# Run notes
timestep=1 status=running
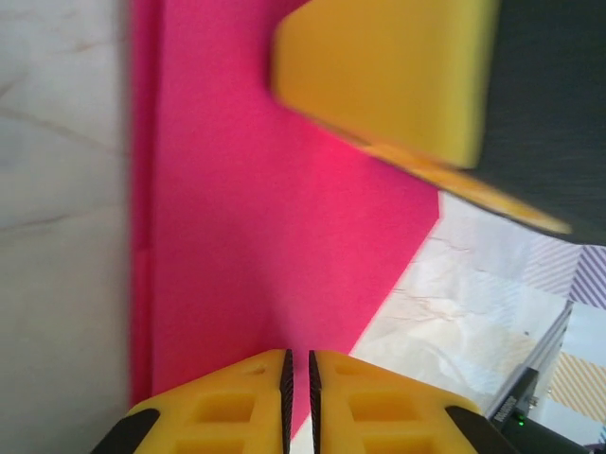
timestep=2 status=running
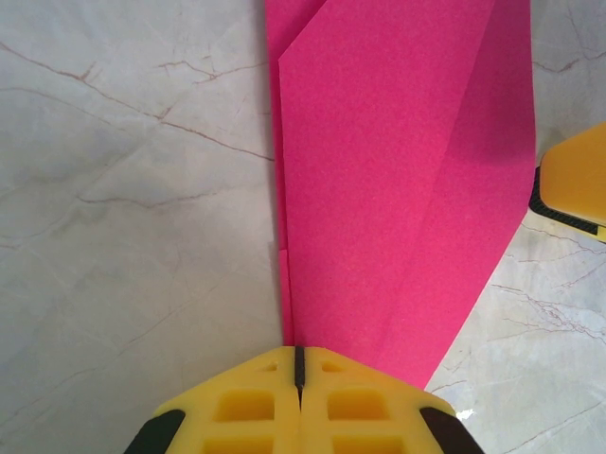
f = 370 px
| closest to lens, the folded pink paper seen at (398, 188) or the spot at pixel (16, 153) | the spot at pixel (16, 153) |
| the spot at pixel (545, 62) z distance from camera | 12.3 cm |
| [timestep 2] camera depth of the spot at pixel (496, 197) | 11.7 cm |
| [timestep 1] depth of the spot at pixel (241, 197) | 7.7 cm |
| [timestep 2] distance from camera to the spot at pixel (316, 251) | 9.1 cm |
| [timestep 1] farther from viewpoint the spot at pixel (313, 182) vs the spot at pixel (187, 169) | the spot at pixel (313, 182) |
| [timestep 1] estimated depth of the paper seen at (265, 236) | 8.3 cm |
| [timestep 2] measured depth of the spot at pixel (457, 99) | 10.4 cm |
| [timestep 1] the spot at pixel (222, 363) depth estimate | 8.3 cm |
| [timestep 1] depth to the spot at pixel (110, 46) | 5.5 cm |
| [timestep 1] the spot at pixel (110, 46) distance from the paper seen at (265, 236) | 4.6 cm |
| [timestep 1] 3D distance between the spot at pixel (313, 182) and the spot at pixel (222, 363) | 4.7 cm |
